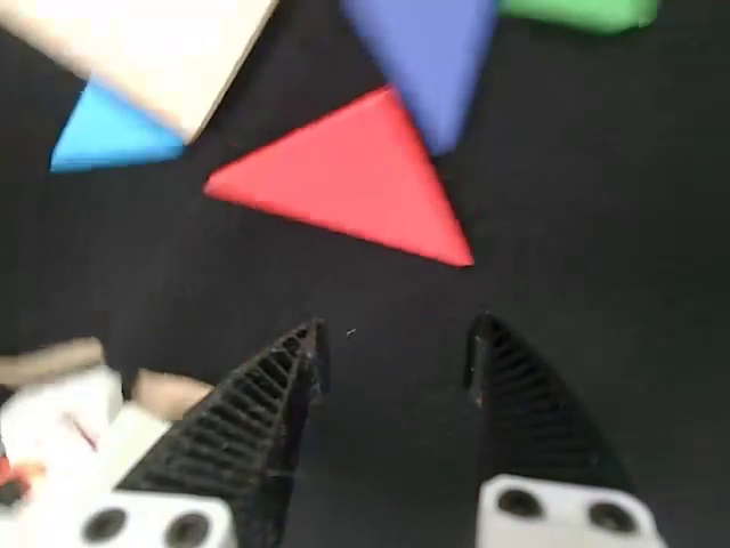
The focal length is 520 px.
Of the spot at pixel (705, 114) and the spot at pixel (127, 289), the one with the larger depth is the spot at pixel (127, 289).
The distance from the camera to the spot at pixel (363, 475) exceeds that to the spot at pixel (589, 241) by 5.8 cm.
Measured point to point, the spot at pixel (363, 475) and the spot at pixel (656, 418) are 13.7 cm apart.
